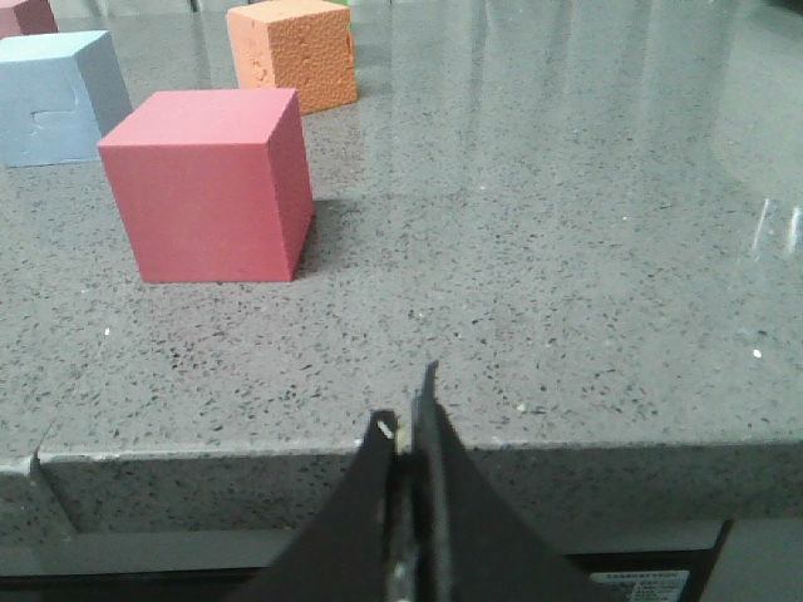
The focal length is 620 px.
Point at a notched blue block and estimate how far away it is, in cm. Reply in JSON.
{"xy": [63, 87], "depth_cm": 34.4}
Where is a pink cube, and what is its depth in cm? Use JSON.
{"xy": [207, 172], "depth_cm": 22.6}
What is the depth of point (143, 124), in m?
0.237
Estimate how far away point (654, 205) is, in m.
0.291
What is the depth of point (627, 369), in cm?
20.2
